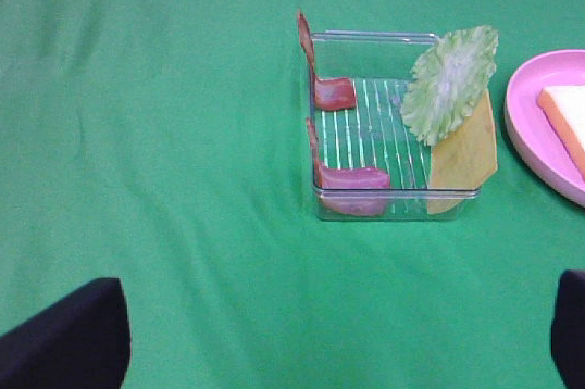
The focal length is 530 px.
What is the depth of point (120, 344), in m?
0.116
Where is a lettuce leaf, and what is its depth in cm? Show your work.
Pixel: (452, 72)
Edges: (418, 140), (474, 28)
Apparent size = √((474 − 418)² + (140 − 28)²) = 125 px
Physical size ≈ 11.3 cm
Distance = focal length × physical size ÷ apparent size = 530 × 11.3 ÷ 125 = 47.9 cm
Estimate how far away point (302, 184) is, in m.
0.460
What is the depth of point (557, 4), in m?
0.665
